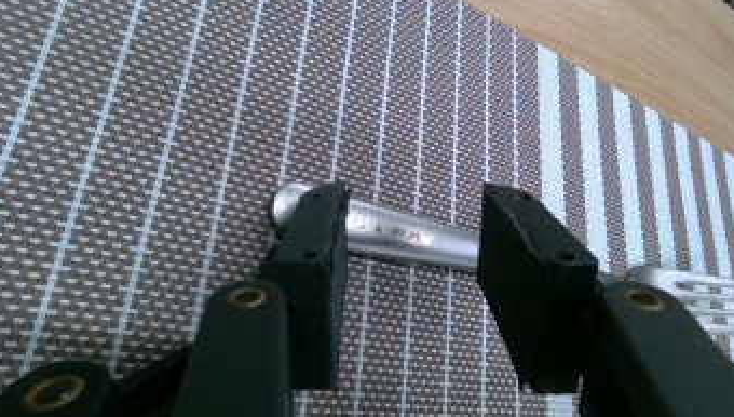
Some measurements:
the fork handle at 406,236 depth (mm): 119
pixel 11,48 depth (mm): 89
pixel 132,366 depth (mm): 88
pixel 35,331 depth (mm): 82
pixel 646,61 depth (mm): 216
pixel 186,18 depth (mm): 108
